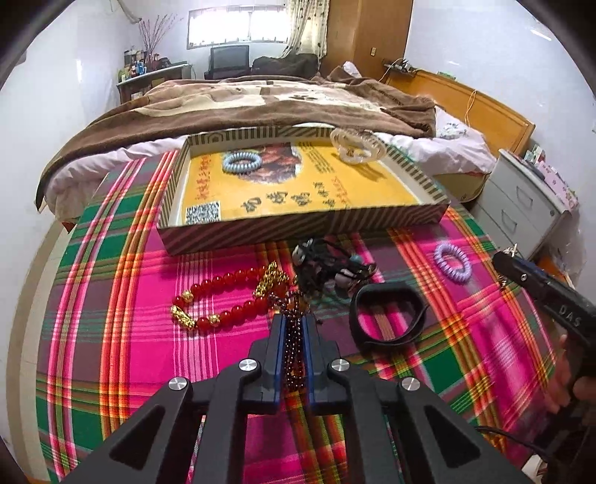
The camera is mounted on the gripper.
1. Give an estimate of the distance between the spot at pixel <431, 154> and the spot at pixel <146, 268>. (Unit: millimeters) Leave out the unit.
876
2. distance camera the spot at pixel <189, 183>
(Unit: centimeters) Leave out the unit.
26.3
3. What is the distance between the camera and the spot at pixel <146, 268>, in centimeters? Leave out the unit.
17.8
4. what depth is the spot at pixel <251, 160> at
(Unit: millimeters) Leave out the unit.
303
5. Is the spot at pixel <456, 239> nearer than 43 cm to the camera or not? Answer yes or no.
yes
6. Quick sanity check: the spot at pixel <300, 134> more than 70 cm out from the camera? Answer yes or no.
no
